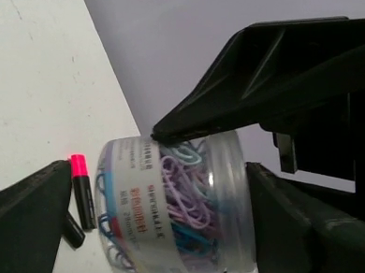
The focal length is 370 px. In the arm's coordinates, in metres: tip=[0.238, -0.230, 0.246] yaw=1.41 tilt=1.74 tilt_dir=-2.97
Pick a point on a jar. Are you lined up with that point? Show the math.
Jar: at (176, 210)
Going straight down, the gripper lands at: (155, 168)
Error right in the picture ≈ 0.003 m
Error up in the picture ≈ -0.025 m
Picture right, in the arm's axes = (cos(yaw), sin(yaw)) = (cos(1.41), sin(1.41)) = (0.160, 0.987)
Picture up, in the arm's axes = (-sin(yaw), cos(yaw)) = (-0.987, 0.160)
Move = error right * picture right + error up * picture up = 0.003 * (0.160, 0.987) + (-0.025) * (-0.987, 0.160) = (0.025, -0.001) m
Goal = tip + move = (0.238, -0.230) + (0.025, -0.001) = (0.263, -0.231) m
Distance to move = sqrt(0.025^2 + (-0.001)^2) = 0.025 m
Lined up (within 0.02 m)? 0.025 >= 0.02, so no
